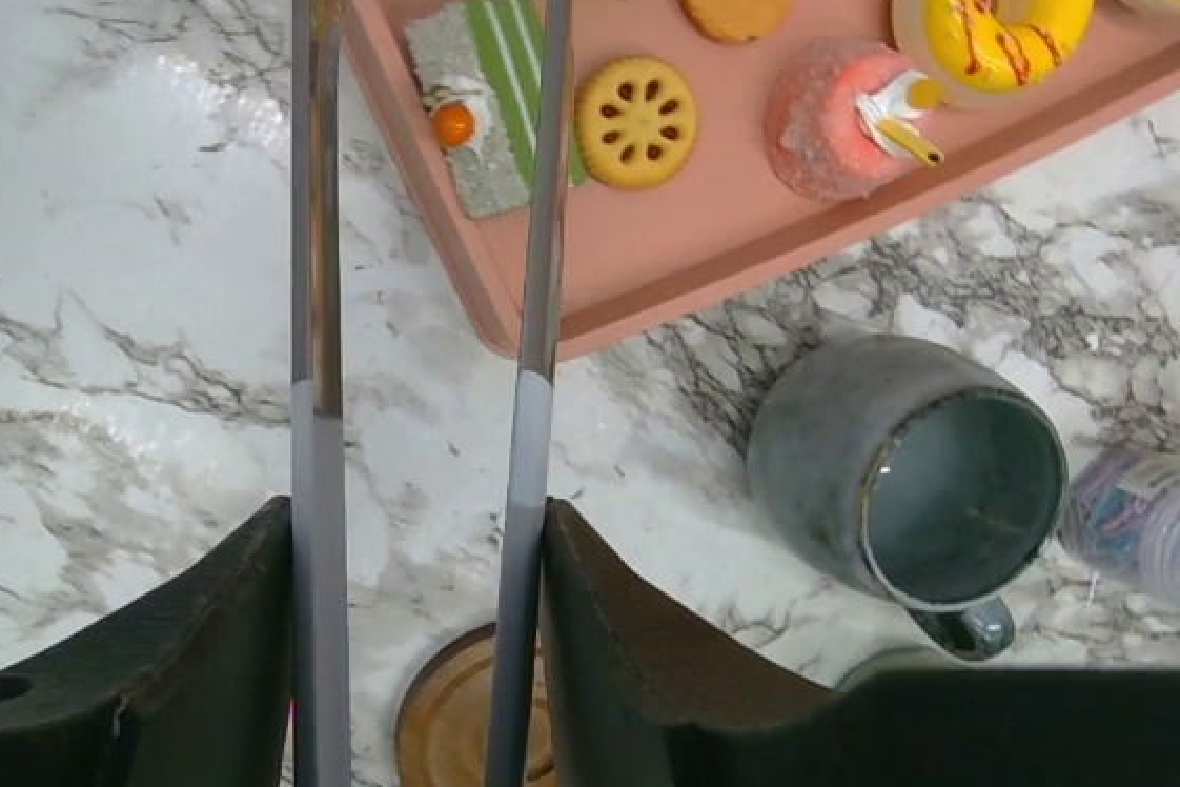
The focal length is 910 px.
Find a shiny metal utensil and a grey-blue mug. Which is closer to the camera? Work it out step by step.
Shiny metal utensil: pixel (533, 400), depth ≈ 14.1 cm
Grey-blue mug: pixel (844, 474), depth ≈ 30.3 cm
Depths: 14.1 < 30.3
Answer: shiny metal utensil
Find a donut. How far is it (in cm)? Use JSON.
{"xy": [991, 1], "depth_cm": 30.7}
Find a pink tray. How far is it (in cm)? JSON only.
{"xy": [682, 243], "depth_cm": 33.8}
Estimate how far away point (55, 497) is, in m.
0.341
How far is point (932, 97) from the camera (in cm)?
30.3
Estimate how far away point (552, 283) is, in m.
0.144
